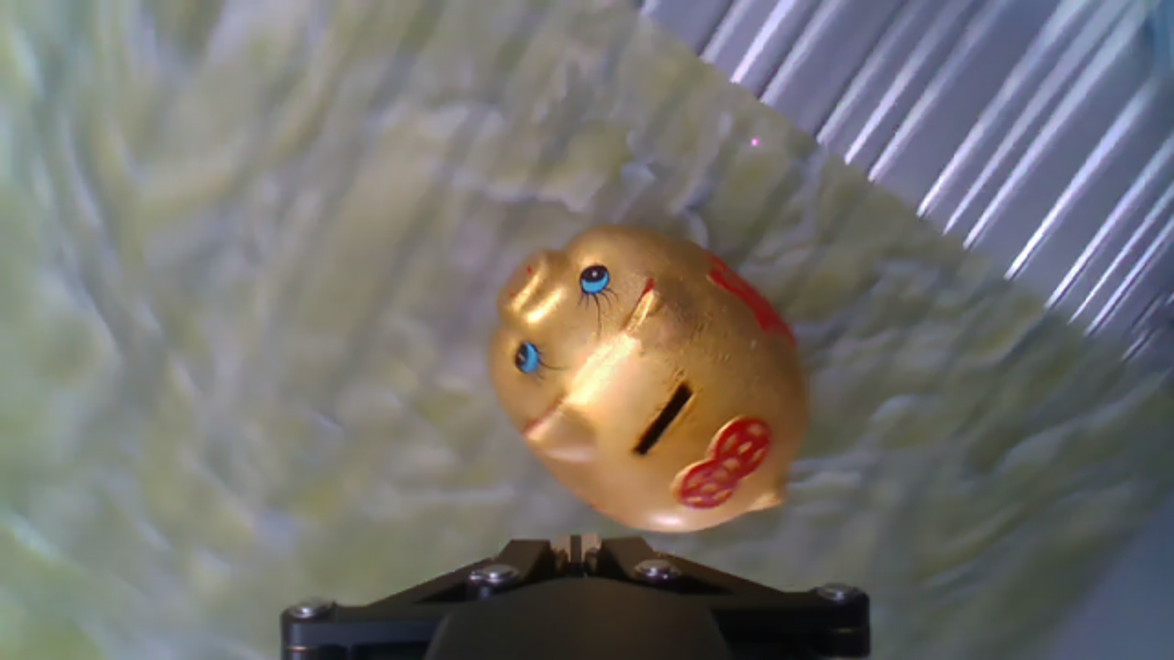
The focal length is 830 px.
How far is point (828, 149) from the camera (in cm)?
43.6
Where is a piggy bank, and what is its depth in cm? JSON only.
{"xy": [650, 384], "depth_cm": 33.3}
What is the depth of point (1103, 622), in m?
0.623
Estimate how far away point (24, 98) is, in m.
0.346
